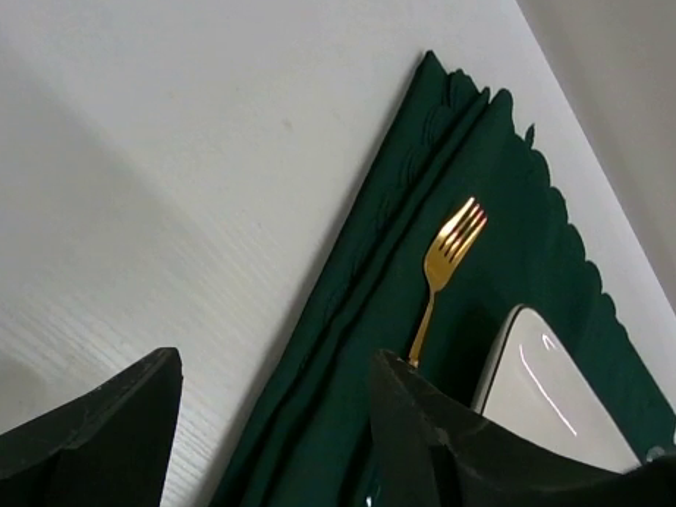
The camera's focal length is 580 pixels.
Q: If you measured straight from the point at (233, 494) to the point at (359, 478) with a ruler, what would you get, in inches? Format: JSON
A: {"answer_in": 2.6}
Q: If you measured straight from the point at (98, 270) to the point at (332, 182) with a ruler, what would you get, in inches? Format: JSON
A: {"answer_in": 5.1}
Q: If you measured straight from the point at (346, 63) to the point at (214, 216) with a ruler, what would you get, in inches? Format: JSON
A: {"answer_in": 5.1}
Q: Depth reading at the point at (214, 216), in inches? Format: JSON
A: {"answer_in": 9.1}
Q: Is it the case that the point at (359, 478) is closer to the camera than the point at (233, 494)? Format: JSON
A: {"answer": false}
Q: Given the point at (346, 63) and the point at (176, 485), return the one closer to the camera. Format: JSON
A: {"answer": "point at (176, 485)"}
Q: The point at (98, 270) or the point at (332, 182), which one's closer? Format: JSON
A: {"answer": "point at (98, 270)"}
